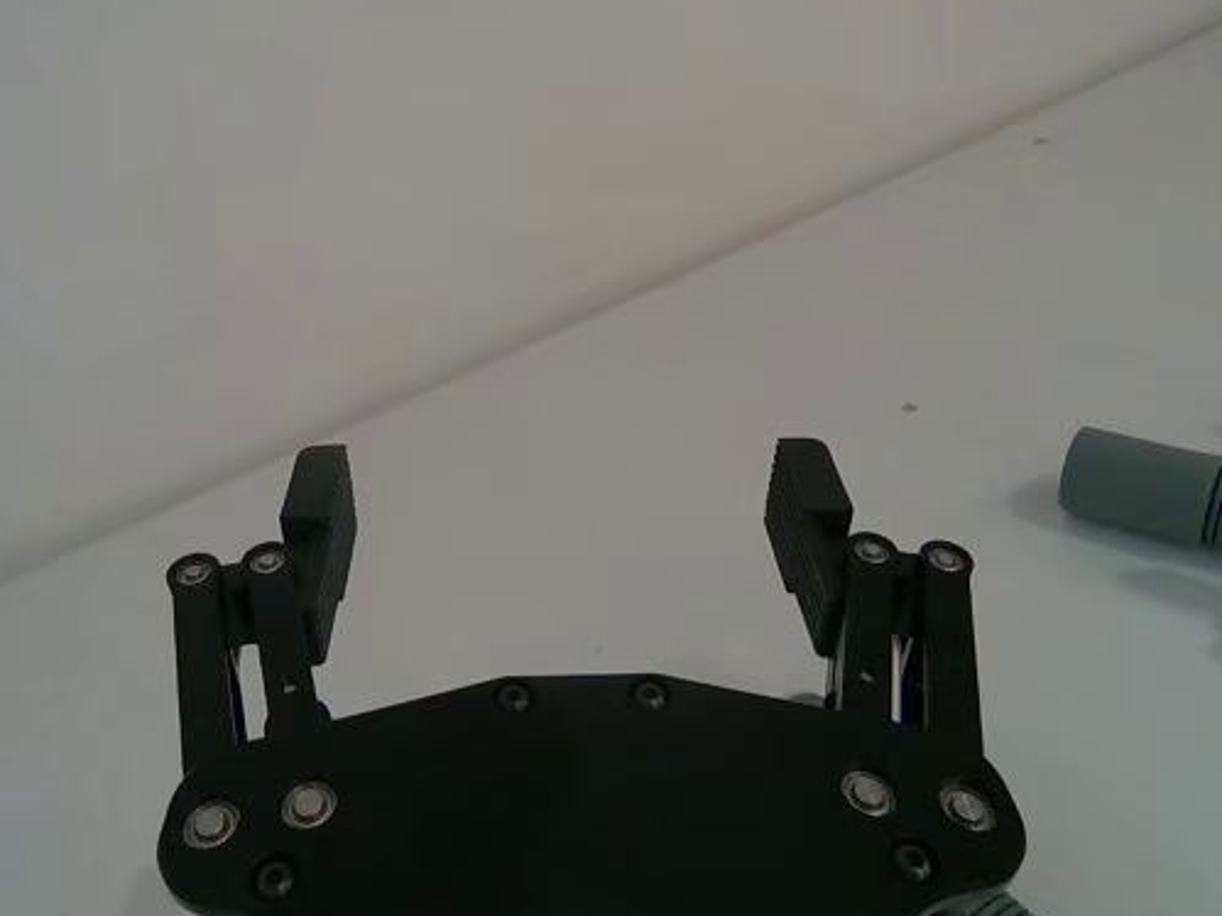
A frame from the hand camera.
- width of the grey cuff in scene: 2.6 cm
